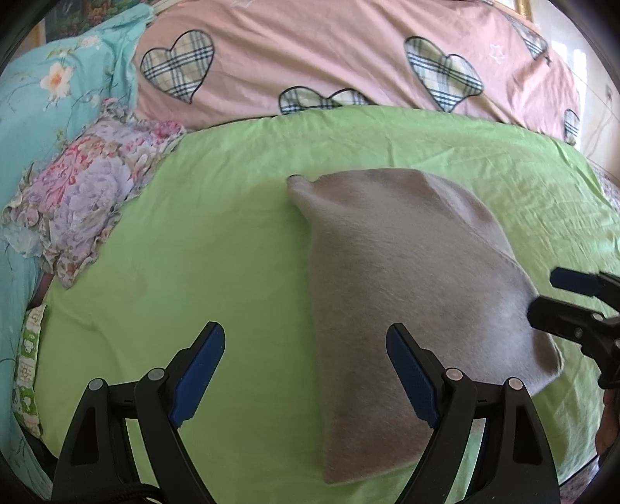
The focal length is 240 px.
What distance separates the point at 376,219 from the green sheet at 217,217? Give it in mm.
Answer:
214 millimetres.
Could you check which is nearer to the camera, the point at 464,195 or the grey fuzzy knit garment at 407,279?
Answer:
The grey fuzzy knit garment at 407,279.
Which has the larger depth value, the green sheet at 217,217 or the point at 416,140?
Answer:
The point at 416,140.
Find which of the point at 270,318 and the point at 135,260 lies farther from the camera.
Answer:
The point at 135,260.
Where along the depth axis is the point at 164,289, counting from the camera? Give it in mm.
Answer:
249 millimetres.
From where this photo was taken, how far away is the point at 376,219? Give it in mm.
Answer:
201 millimetres.
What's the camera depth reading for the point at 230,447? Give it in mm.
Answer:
141 millimetres.
